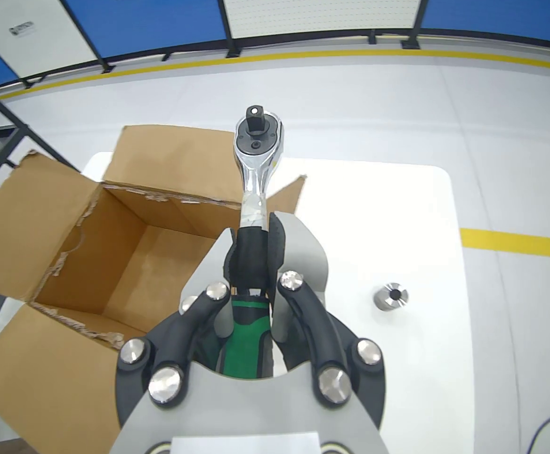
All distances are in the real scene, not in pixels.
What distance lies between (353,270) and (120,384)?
41.5 cm

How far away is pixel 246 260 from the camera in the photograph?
0.112m

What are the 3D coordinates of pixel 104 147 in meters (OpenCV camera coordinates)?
(-1.270, -0.573, 1.561)

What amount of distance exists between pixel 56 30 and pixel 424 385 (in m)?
3.450

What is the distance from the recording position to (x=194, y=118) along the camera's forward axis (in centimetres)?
161.4

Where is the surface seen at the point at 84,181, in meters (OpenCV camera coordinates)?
(-0.357, -0.081, 0.392)

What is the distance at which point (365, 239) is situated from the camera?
1.477 ft

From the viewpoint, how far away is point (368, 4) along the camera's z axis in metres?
1.595

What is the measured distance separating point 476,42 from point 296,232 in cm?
272.3

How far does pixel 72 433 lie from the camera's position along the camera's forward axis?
0.200 meters

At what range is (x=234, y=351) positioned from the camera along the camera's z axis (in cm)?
9.5

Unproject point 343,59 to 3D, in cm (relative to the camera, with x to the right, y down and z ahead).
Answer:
(55.4, -133.4, 177.8)

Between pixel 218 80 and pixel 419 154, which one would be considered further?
pixel 218 80

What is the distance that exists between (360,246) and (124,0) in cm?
265.2

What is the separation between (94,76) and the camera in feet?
6.941

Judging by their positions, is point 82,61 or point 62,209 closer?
point 62,209

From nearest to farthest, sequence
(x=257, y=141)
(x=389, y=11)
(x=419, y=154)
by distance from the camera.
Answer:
(x=257, y=141), (x=419, y=154), (x=389, y=11)

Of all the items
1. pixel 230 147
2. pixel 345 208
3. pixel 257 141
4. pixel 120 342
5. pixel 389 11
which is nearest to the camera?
pixel 257 141

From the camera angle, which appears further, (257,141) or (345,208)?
(345,208)

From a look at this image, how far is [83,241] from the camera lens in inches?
15.11

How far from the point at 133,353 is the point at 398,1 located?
8.087 ft

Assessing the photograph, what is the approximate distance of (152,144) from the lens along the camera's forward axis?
38.9 centimetres

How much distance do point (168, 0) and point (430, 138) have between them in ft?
7.301
